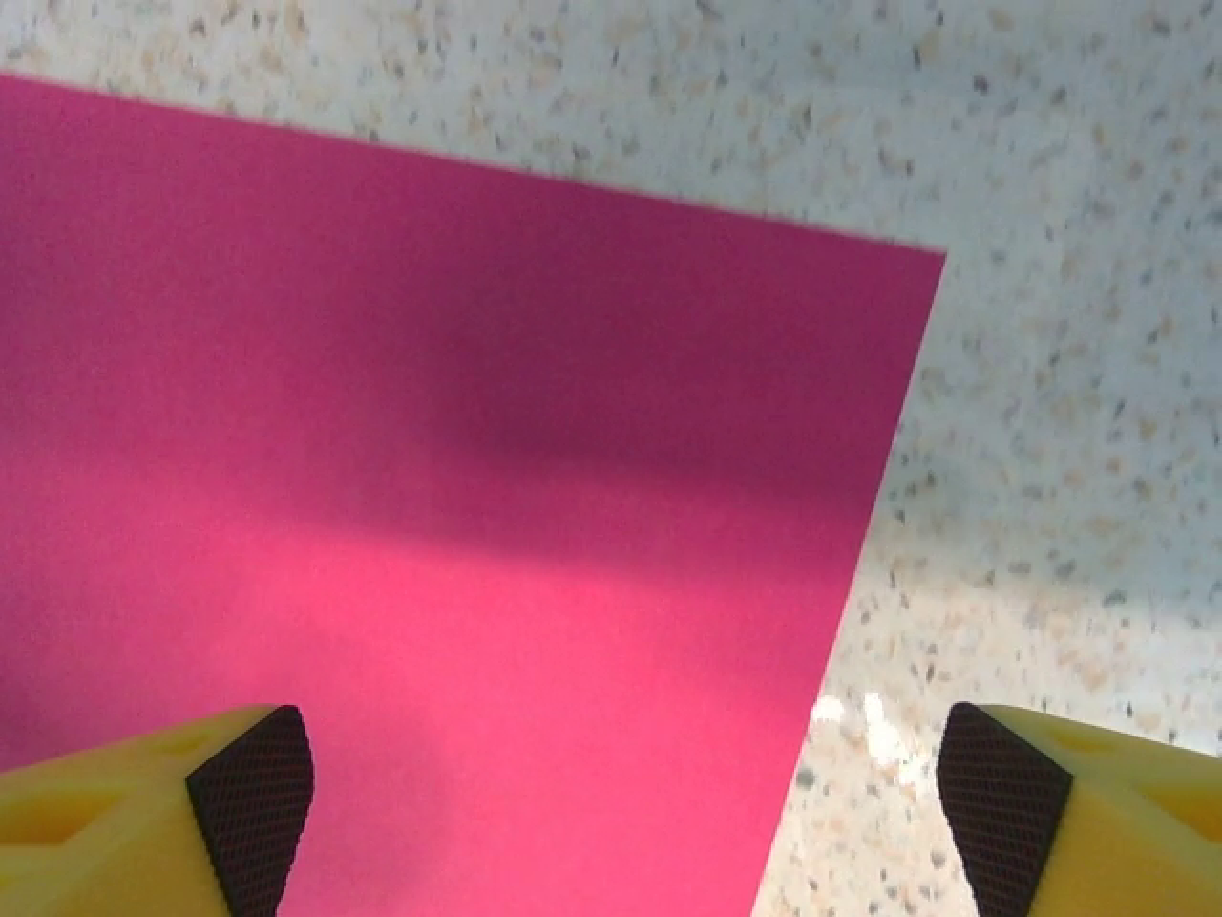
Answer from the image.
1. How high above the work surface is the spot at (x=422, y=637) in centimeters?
0.0
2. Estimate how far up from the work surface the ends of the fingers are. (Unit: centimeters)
3.8
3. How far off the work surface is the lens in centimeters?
12.1
